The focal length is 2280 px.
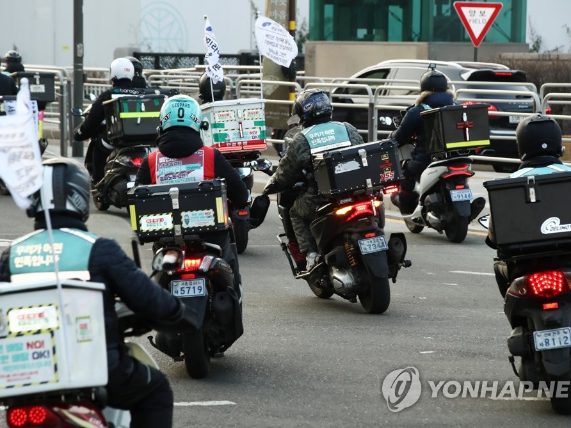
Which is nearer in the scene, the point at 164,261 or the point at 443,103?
the point at 164,261

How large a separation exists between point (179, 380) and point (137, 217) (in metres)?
1.03

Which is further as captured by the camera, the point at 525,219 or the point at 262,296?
the point at 262,296

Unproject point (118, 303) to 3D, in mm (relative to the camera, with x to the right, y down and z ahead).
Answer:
(-638, 342, 8713)

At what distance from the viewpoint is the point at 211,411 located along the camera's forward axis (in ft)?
39.7

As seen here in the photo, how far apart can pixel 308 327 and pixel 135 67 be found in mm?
13263

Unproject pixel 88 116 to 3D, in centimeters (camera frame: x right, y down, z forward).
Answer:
(-219, -108, 2540)

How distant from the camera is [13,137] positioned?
24.2 feet

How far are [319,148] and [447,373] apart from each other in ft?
13.1

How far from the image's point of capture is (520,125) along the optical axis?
480 inches

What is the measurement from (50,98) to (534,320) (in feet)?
77.9

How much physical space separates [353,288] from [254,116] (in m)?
6.76

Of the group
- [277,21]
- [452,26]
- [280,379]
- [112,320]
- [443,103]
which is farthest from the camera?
[452,26]

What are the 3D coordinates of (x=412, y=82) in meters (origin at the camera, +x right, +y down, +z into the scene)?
(2.12, -2.19, 38.12)

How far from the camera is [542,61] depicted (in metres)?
45.1

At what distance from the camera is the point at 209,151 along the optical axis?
551 inches

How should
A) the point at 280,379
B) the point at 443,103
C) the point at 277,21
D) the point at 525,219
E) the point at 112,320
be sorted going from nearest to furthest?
the point at 112,320
the point at 525,219
the point at 280,379
the point at 443,103
the point at 277,21

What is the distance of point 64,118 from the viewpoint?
126ft

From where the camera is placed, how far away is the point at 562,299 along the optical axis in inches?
442

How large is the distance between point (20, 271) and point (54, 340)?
781mm

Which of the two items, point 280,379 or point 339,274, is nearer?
point 280,379

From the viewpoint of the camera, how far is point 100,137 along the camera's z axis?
86.3ft

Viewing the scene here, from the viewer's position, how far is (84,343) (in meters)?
7.57
